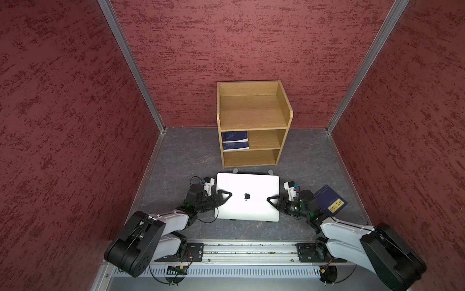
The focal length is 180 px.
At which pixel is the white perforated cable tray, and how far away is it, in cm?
(191, 270), 71.9 cm
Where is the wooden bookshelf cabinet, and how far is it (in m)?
(254, 117), 0.830 m
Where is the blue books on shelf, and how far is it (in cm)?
(231, 141), 90.4 cm
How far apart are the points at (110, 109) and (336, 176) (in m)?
1.193
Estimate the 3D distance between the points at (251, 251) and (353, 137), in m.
0.843
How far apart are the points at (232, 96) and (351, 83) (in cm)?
67.9
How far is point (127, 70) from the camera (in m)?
0.899
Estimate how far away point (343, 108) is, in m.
1.111
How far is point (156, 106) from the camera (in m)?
1.119
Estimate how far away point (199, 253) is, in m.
0.748
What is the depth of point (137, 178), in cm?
97.8
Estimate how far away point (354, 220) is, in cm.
84.9
